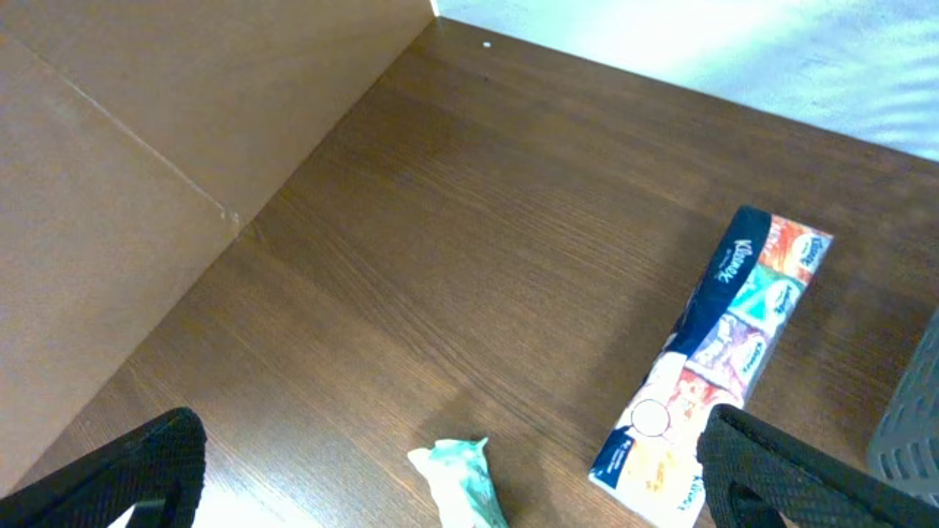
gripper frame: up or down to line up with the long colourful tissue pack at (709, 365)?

down

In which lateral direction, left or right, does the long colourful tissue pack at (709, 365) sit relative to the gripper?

right

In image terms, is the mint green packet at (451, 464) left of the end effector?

yes

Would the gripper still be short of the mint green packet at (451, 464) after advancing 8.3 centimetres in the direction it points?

yes

